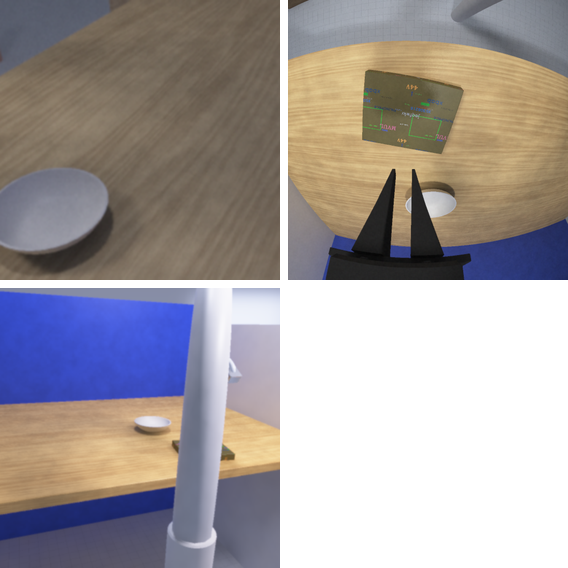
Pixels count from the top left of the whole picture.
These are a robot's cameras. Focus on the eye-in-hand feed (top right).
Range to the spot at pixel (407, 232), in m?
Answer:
0.574
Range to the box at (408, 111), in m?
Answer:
0.250
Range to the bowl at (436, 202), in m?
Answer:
0.430
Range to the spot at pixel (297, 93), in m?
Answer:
0.229
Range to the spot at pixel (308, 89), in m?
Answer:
0.229
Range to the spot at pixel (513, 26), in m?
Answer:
0.734
